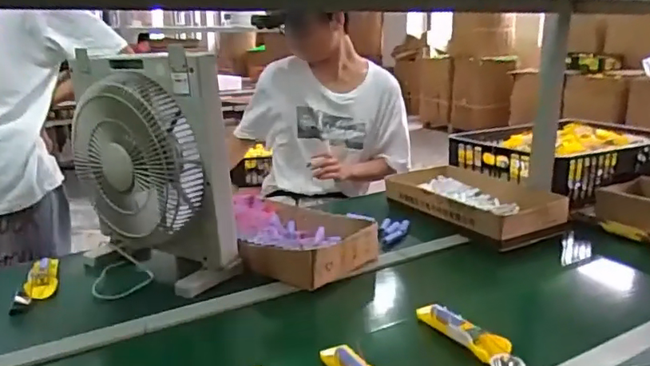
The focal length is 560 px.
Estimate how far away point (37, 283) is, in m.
1.00
